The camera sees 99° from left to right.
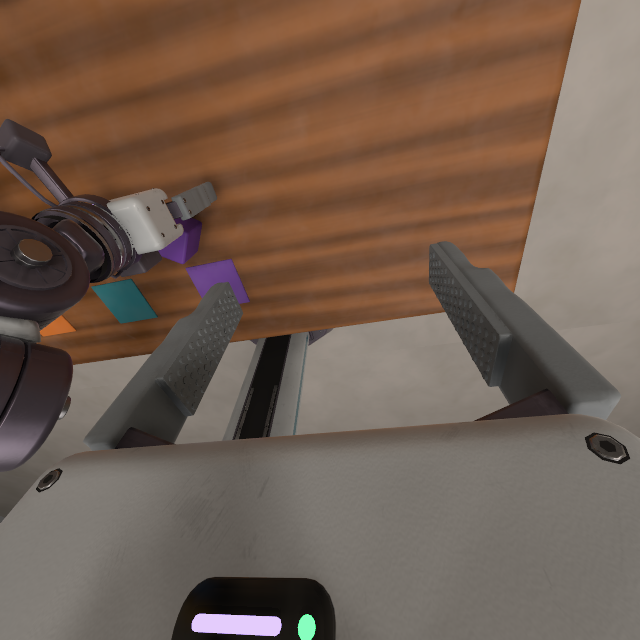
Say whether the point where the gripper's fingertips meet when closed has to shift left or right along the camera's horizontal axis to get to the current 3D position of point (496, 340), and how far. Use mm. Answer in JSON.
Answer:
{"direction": "right", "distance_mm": 46}

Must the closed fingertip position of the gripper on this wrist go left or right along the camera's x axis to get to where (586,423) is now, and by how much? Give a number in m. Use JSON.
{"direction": "right", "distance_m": 0.036}

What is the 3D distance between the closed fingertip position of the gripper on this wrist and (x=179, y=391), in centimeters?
8.6

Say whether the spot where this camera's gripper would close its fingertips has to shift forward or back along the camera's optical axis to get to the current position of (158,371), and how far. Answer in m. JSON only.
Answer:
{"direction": "back", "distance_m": 0.050}

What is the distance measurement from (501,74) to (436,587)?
1.364 ft

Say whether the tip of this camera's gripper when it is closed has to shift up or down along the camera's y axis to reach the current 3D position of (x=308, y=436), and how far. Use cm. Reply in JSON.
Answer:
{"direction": "down", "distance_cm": 4.2}

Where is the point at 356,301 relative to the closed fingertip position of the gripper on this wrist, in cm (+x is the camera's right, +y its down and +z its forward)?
(5.7, -1.1, 30.6)

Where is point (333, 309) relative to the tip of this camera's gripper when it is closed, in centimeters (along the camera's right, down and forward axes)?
(1.9, 0.2, 31.8)

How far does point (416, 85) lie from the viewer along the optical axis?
28.7 centimetres

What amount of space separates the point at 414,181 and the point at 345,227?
0.103 m

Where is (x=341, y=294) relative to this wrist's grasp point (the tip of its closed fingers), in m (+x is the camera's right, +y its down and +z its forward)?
(0.032, -0.022, 0.299)

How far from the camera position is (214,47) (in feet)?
0.911

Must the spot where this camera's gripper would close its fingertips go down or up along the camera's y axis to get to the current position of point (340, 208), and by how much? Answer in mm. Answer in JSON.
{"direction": "up", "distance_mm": 131}

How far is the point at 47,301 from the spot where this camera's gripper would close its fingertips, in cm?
17.3

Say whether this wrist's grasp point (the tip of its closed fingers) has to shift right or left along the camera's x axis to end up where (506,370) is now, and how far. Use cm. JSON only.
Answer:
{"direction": "right", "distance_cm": 5.2}

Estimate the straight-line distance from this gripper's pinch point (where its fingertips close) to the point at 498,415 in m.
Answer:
0.101

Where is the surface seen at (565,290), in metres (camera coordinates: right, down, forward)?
(1.179, -0.142, 1.294)

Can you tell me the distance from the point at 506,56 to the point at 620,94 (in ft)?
3.591

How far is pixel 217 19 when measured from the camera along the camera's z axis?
26.6 cm

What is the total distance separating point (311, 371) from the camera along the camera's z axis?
5.635 feet
